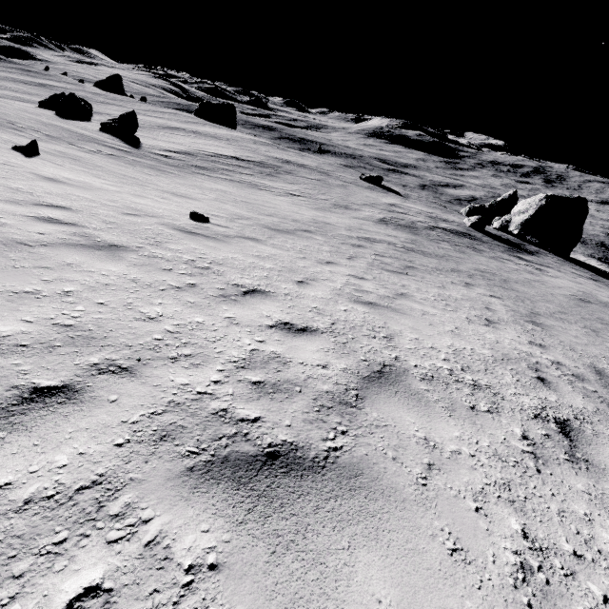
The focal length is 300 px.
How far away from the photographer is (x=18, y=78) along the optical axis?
7275cm

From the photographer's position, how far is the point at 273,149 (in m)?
47.3

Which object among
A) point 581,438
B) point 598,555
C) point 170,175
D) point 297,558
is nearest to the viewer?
point 297,558

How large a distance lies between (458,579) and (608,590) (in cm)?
106

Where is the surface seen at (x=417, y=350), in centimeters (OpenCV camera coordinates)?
(155, 63, 418)

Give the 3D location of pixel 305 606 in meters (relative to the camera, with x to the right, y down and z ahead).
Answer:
(0.01, 1.23, 1.24)

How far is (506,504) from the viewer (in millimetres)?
2152

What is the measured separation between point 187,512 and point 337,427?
3.93ft

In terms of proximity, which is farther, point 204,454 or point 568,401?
point 568,401

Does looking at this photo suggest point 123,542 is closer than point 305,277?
Yes

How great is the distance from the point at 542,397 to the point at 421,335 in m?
1.71

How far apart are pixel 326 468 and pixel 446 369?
2.61m

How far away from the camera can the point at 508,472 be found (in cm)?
247

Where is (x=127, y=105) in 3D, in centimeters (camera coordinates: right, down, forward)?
(-4204, -4722, 7212)

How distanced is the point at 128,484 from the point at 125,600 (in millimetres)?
458

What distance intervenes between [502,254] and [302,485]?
963 inches

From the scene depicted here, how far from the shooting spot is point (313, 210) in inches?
690

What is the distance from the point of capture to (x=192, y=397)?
83.2 inches

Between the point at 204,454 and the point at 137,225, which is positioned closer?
the point at 204,454

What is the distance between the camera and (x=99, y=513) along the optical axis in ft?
4.26

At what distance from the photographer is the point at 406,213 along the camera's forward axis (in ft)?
84.5

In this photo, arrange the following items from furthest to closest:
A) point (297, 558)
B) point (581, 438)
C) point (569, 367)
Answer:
1. point (569, 367)
2. point (581, 438)
3. point (297, 558)

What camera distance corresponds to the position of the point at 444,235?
69.9ft
